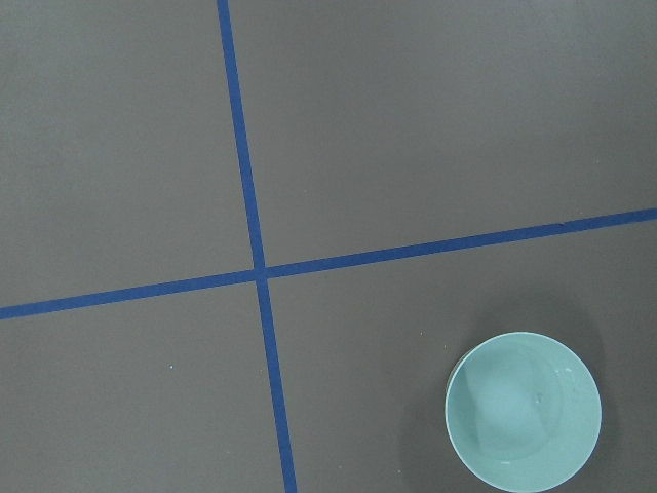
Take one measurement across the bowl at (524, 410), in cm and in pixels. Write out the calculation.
Real span: about 12.4 cm
Edges: (446, 412), (601, 412)
Apparent span = 601 - 446 = 155 px
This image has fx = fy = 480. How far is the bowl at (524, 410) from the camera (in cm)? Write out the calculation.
Depth = focal length * real span / apparent span = 480 * 12.4 / 155 = 38.4 cm
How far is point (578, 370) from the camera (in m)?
0.390
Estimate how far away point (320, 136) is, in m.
0.431
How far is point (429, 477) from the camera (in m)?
0.411
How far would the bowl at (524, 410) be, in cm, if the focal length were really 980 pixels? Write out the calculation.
Depth = focal length * real span / apparent span = 980 * 12.4 / 155 = 78.4 cm
